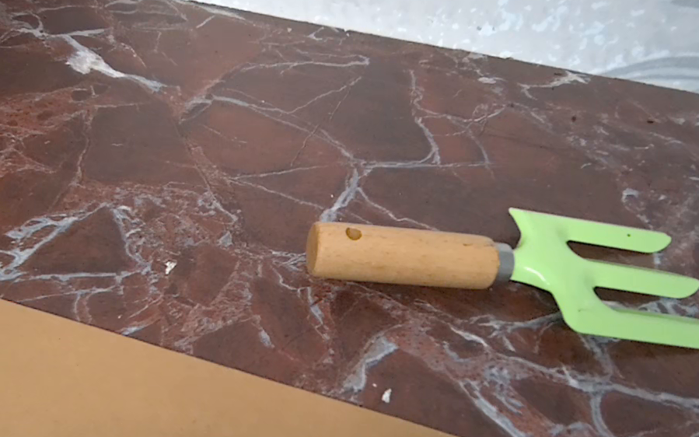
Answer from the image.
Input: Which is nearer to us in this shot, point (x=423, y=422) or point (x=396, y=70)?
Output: point (x=423, y=422)
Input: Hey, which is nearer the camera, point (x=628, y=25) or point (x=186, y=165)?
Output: point (x=186, y=165)
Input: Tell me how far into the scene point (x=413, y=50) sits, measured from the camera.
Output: 15.8 inches
